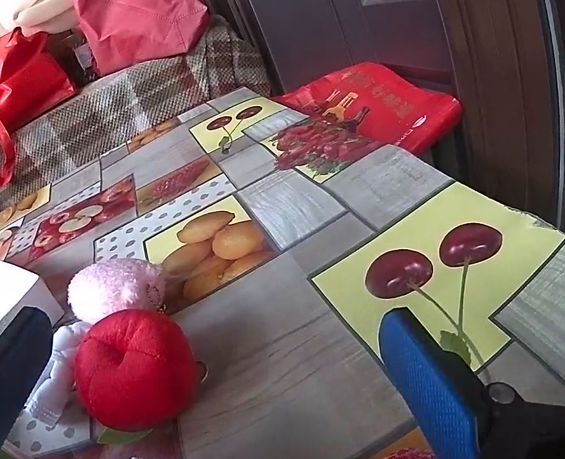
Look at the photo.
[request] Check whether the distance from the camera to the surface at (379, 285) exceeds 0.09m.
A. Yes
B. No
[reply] A.
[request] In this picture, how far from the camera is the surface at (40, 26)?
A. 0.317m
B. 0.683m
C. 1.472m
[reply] B.
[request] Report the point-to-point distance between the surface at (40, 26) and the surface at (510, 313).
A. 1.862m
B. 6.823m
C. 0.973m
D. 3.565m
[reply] C.
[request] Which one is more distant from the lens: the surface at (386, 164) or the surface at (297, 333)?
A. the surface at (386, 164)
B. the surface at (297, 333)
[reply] A.
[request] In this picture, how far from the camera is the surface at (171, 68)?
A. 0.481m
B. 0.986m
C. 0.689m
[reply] C.
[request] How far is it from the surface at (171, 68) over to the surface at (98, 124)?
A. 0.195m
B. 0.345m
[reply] A.
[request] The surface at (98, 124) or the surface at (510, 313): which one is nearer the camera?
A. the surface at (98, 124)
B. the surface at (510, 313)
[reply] B.
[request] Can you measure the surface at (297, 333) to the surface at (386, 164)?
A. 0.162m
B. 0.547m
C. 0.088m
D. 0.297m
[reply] A.
